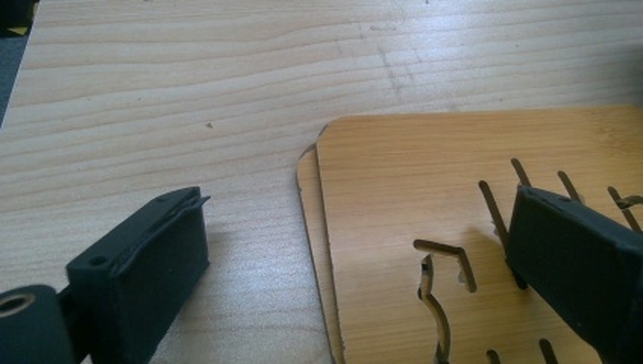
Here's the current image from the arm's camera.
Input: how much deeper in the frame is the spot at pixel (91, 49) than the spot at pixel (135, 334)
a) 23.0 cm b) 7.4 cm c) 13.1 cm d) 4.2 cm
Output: b)
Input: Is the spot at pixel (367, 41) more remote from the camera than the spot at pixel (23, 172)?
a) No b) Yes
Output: b)
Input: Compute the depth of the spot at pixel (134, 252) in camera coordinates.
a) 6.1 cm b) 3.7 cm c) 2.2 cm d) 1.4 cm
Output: a)
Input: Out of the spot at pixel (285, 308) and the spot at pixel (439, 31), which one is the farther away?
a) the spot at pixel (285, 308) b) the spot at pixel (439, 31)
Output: b)
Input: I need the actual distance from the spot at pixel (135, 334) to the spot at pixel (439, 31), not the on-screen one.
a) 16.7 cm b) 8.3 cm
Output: a)
